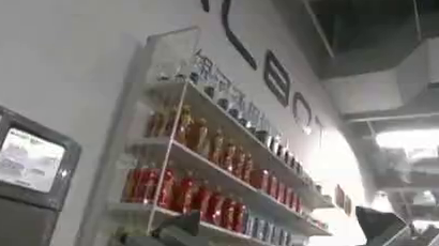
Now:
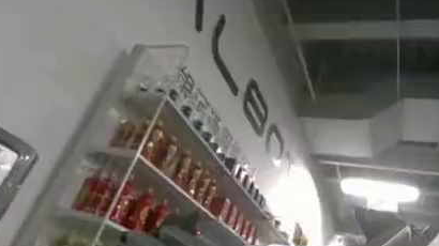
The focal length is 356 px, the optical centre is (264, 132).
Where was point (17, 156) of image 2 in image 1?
[63, 149]
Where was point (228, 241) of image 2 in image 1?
[274, 210]
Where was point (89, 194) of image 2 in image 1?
[134, 185]
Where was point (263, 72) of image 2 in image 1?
[278, 40]
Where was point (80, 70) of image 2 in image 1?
[102, 70]
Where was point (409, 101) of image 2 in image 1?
[433, 41]
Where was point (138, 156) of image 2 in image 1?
[172, 143]
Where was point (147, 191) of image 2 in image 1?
[187, 175]
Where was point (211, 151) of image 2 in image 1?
[241, 127]
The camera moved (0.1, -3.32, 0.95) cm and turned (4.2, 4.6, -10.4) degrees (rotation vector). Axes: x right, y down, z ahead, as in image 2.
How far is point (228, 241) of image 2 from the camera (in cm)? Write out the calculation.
In image 1: (274, 210)
Lens distortion: small
With the camera's turn undone = (274, 210) rotated by (-4.2, -4.6, 10.4) degrees = (228, 236)
Disparity in y = 236 - 241 = -5 px, too small to triangulate
Estimated depth ≈ 270.8 cm
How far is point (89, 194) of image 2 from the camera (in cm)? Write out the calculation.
In image 1: (134, 185)
Lens distortion: small
With the camera's turn undone = (134, 185) rotated by (-4.2, -4.6, 10.4) degrees = (89, 186)
Disparity in y = 186 - 194 = -8 px, too small to triangulate
Estimated depth ≈ 152.6 cm
